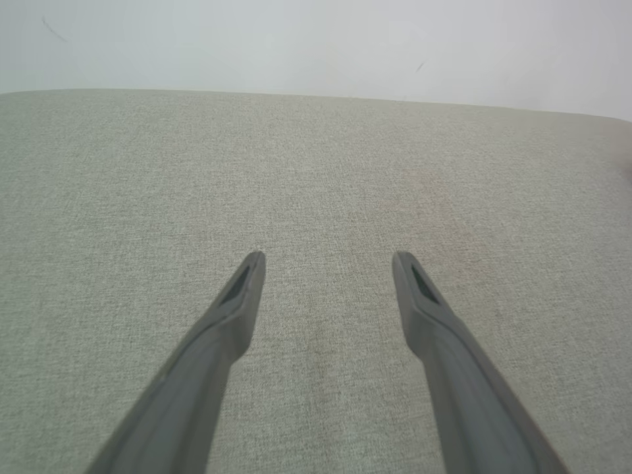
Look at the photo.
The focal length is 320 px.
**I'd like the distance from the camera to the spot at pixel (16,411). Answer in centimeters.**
~14.5cm

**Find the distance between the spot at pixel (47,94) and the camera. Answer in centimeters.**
~35.5cm

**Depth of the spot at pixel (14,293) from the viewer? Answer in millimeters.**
~178mm

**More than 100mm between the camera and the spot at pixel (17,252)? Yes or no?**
yes

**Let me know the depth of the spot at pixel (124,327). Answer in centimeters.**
~17.2cm

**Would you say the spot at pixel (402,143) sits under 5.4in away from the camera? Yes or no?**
no

